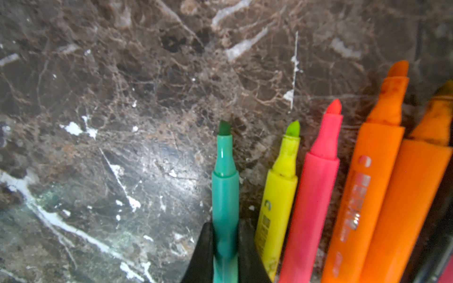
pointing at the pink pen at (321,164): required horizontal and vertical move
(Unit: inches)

1.8 to the right, 1.8 up

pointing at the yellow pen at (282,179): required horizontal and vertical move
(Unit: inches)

1.1 to the right, 1.5 up

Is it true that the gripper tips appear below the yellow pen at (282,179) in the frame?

yes

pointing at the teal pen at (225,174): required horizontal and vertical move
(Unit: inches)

0.0 to the left, 1.5 up

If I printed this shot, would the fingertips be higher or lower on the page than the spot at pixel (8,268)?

higher

